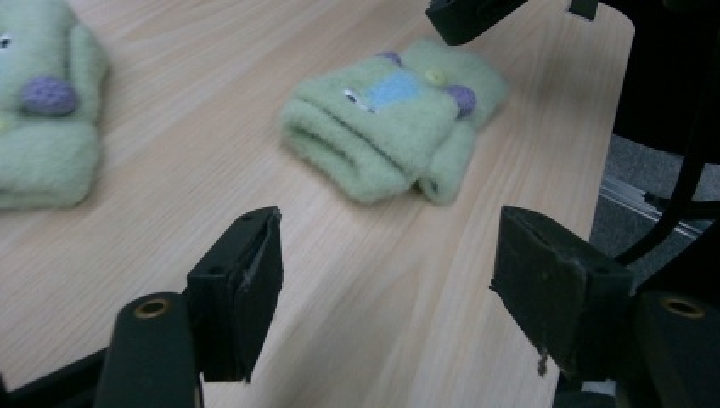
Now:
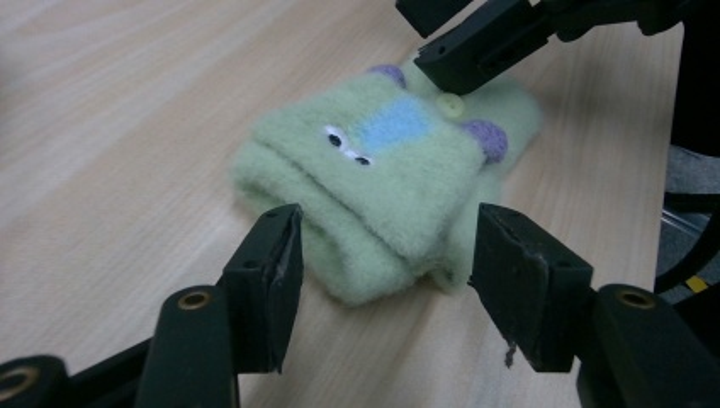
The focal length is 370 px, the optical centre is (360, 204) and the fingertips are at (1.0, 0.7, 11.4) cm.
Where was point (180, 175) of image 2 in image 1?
[242, 128]
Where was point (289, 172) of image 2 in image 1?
[321, 115]
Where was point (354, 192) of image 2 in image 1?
[365, 125]
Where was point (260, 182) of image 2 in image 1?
[301, 122]
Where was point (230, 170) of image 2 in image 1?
[279, 119]
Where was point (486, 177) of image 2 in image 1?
[462, 125]
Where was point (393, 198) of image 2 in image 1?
[392, 129]
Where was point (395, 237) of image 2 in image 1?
[394, 151]
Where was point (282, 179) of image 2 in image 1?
[316, 119]
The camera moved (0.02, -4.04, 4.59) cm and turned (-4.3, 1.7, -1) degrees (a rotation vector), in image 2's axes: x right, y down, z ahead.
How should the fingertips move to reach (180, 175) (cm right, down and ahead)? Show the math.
In image 1: (242, 128)
Lens distortion: small
With the camera's turn undone = (242, 128) rotated by (4.3, -1.7, 1) degrees = (229, 95)
Disparity in y = 95 − 175 = -80 px
Pixels from centre = 95 − 204 = -109 px
Depth = (focal length × move down − pixels from centre × move ahead) ÷ disparity = (370 × (-4.04) − (-109) × 4.59) ÷ (-80) = (-1494.8 − (-500.31)) ÷ (-80) = -994.49 ÷ (-80) = 12.4 cm
Right of the camera = (x − centre x) × depth ÷ focal length = (180 − 360) × 12.4 ÷ 370 = -6.0 cm
Down from the camera = (y − centre y) × depth ÷ focal length = (175 − 204) × 12.4 ÷ 370 = -1.0 cm
From the fingertips = (right, down, depth) − fingertips = (-6.0, -1.0, 12.4) − (1.0, 0.7, 11.4) = (-7.0, -1.7, 1.0) cm
If I closed now, would that point be between the fingertips? no
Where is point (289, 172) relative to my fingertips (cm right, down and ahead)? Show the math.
In image 1: (321, 115)
Lens distortion: small
With the camera's turn undone = (321, 115) rotated by (4.3, -1.7, 1) degrees = (311, 84)
Disparity in y = 84 − 172 = -88 px
Pixels from centre = 84 − 204 = -120 px
Depth = (focal length × move down − pixels from centre × move ahead) ÷ disparity = (370 × (-4.04) − (-120) × 4.59) ÷ (-88) = (-1494.8 − (-550.8)) ÷ (-88) = -944 ÷ (-88) = 10.7 cm
Right of the camera = (x − centre x) × depth ÷ focal length = (289 − 360) × 10.7 ÷ 370 = -2.1 cm
Down from the camera = (y − centre y) × depth ÷ focal length = (172 − 204) × 10.7 ÷ 370 = -0.9 cm
From the fingertips = (right, down, depth) − fingertips = (-2.1, -0.9, 10.7) − (1.0, 0.7, 11.4) = (-3.1, -1.6, -0.7) cm
If I closed now, would that point be between the fingertips? maybe
